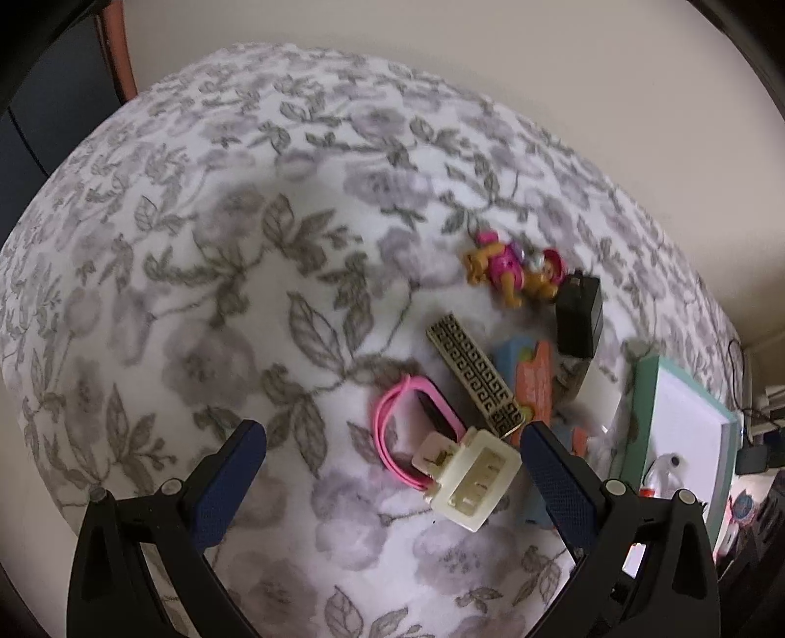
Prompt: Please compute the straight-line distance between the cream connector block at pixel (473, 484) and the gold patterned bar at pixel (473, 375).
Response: 6.0 centimeters

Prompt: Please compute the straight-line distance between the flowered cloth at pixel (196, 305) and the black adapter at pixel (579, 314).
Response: 25.1 centimeters

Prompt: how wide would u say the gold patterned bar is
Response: 2.1 centimeters

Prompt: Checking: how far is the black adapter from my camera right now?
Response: 16.5 centimeters

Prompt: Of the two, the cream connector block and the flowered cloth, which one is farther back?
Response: the flowered cloth

